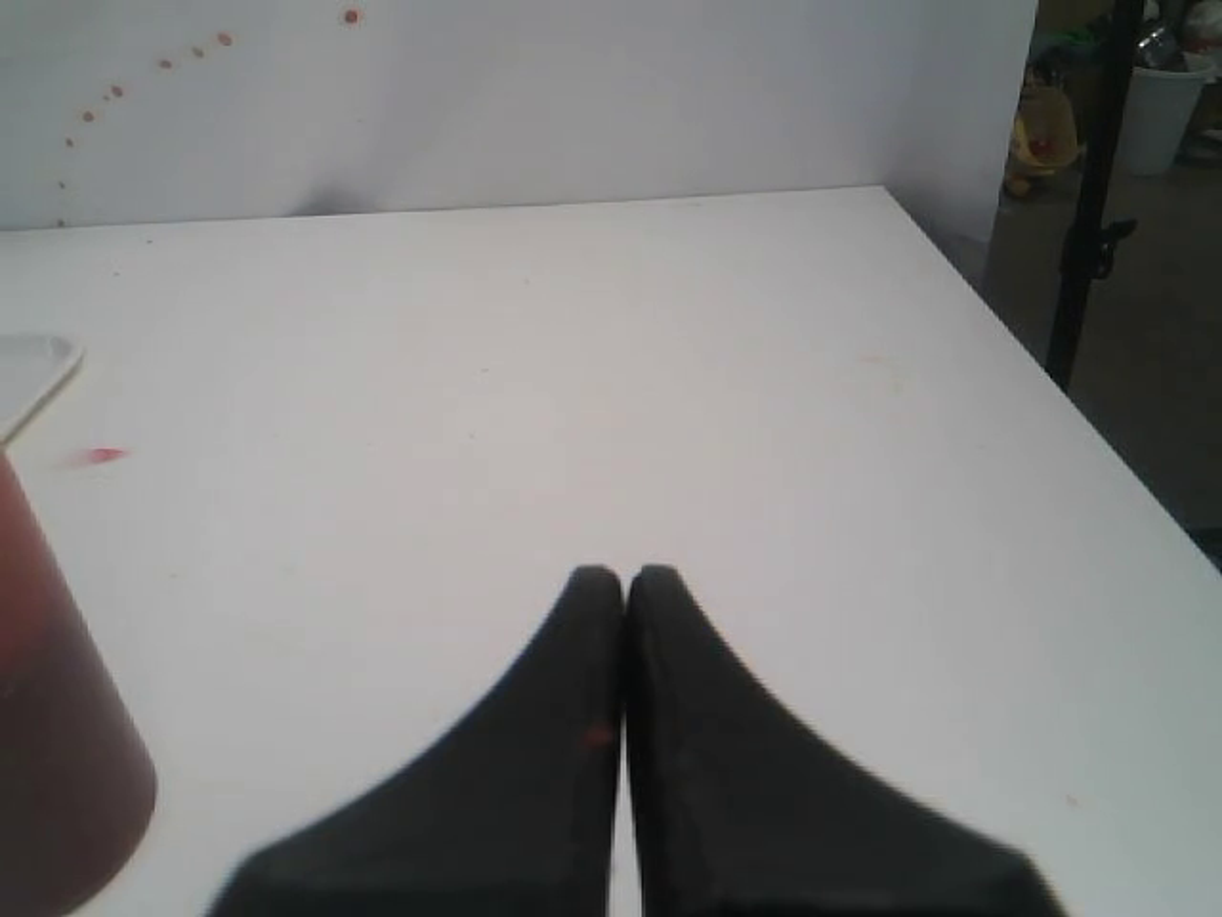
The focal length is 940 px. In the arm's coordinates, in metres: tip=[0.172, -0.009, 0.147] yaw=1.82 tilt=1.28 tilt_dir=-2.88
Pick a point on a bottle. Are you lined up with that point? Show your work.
Bottle: pixel (48, 767)
Where the gripper would land, going straight down: below the picture
Error right in the picture: about -0.152 m
Error up in the picture: about 0.070 m
Picture right, in the arm's axes = (cos(yaw), sin(yaw)) = (cos(1.82), sin(1.82)) = (-0.247, 0.969)
Picture up, in the arm's axes = (-sin(yaw), cos(yaw)) = (-0.969, -0.247)
Move = error right * picture right + error up * picture up = -0.152 * (-0.247, 0.969) + 0.070 * (-0.969, -0.247) = (-0.030, -0.165) m
Target = tip + move = (0.172, -0.009) + (-0.030, -0.165) = (0.142, -0.174) m
Distance to move = sqrt((-0.030)^2 + (-0.165)^2) = 0.168 m
Lined up (within 0.02 m)? 0.168 >= 0.02, so no
